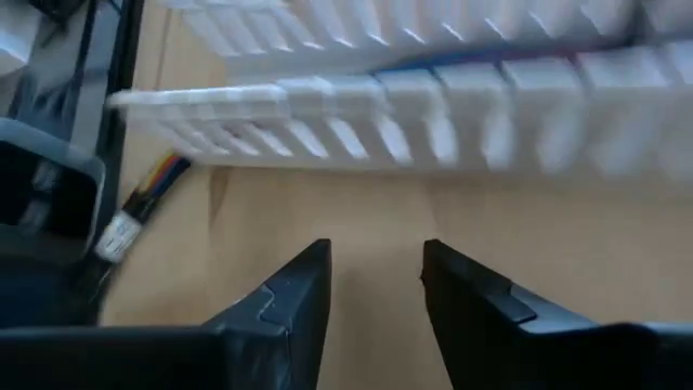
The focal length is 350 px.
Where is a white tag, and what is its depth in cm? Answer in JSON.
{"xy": [123, 228], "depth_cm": 15.6}
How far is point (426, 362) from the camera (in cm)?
10.3
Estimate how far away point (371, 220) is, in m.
0.125
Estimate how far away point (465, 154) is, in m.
0.107
